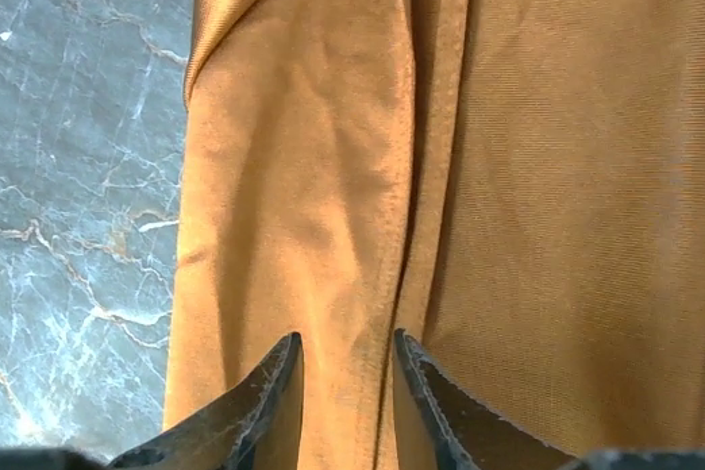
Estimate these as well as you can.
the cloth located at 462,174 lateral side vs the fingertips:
Right.
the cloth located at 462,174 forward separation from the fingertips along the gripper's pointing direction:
4.1 centimeters.
